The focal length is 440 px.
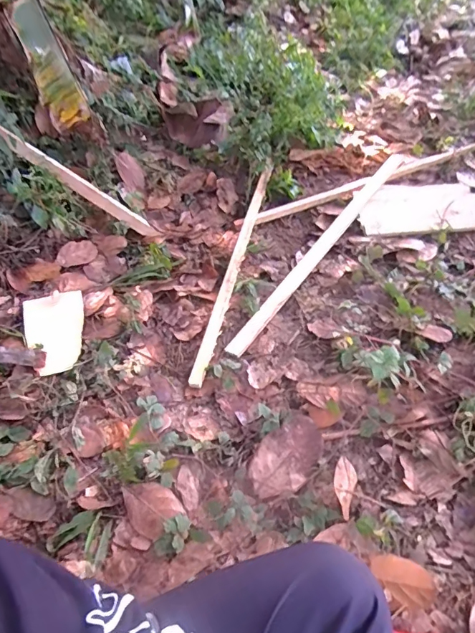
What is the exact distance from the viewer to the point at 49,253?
42.25 inches

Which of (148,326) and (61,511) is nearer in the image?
(61,511)

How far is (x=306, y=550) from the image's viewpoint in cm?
42.6

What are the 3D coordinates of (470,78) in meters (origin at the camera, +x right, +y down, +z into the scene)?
(0.932, -0.951, 1.765)

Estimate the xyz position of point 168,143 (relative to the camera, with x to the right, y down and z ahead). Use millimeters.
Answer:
(-224, -559, 1432)

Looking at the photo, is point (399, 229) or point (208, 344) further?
point (399, 229)

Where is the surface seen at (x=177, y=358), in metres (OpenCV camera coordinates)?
(-0.121, 0.084, 0.886)

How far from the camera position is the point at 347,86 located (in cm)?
180.6

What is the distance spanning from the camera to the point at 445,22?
7.375 ft

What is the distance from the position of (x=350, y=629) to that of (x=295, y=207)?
104.4 centimetres

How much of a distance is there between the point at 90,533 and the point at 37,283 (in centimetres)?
58.6

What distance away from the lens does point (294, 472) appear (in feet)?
2.309

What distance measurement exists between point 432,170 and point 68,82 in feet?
3.357

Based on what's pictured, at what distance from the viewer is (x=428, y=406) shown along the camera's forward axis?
29.39 inches

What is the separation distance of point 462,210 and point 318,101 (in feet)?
1.722

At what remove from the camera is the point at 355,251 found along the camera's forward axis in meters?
1.097

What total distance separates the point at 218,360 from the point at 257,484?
0.852 feet

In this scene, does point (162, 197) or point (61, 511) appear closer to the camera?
point (61, 511)

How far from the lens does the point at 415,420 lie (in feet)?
2.424

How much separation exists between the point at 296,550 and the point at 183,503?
0.285 m

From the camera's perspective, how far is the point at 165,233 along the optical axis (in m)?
1.143

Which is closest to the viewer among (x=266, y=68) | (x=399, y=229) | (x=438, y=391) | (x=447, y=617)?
(x=447, y=617)

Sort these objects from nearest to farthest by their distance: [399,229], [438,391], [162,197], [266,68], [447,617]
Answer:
[447,617] → [438,391] → [399,229] → [162,197] → [266,68]
